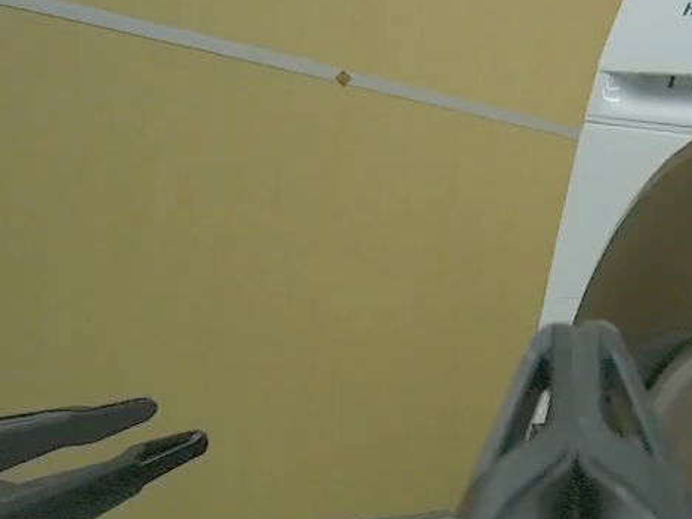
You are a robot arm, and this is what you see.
Q: Point (315,507) is how far from the camera?
A: around 1182 millimeters
Q: Point (315,507) from point (200,225), distance?
A: around 476 millimeters
Q: Estimate the camera's range to point (571,93).
A: around 1183 millimeters
Q: Report the depth value at point (105,271).
A: around 1009 millimeters
Q: What depth would a depth sensor at the camera report for point (200,225)?
A: around 1035 millimeters
Q: What's the depth of point (429,172) in this frame?
A: around 1123 millimeters
Q: How far away does point (509,34) sit from the point where this was shot?
A: around 1128 millimeters
